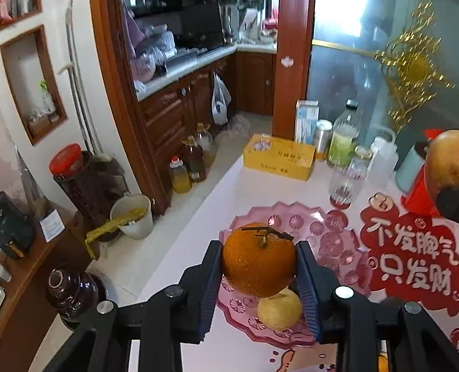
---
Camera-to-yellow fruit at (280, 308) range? ~0.290 m
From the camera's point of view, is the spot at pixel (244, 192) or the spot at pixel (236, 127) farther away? the spot at pixel (236, 127)
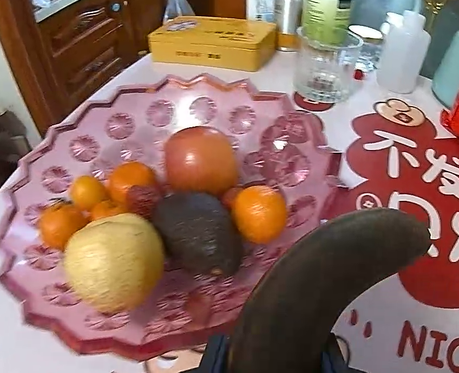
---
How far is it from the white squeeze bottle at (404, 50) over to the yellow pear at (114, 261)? ~0.449 m
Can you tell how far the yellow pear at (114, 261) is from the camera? ~0.180 m
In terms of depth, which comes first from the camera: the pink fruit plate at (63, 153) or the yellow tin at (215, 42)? the pink fruit plate
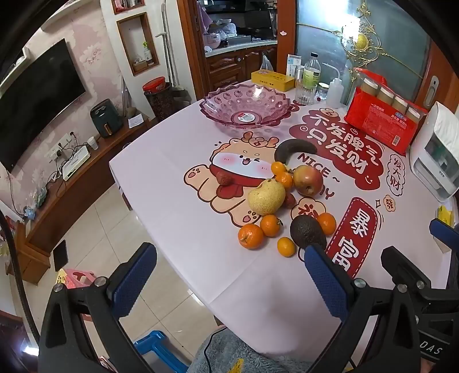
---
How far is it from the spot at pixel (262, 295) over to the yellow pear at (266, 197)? ~0.174 m
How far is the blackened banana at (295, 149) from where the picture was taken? ~0.423 m
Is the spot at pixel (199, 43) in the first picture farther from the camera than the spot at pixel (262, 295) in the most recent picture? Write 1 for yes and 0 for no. 1
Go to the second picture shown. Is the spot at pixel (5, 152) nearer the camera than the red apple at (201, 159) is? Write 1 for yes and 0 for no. 0
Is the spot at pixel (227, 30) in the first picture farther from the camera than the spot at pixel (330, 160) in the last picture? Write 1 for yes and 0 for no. 1
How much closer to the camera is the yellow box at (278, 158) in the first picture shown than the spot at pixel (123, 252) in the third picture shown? 0.488 m
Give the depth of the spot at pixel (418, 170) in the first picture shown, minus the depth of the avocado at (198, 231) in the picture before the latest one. 0.240 m
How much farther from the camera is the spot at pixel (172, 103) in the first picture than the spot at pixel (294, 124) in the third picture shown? 0.896 m
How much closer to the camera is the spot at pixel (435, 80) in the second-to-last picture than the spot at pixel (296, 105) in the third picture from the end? 0.198 m
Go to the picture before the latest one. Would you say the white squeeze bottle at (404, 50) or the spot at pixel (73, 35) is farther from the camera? the spot at pixel (73, 35)
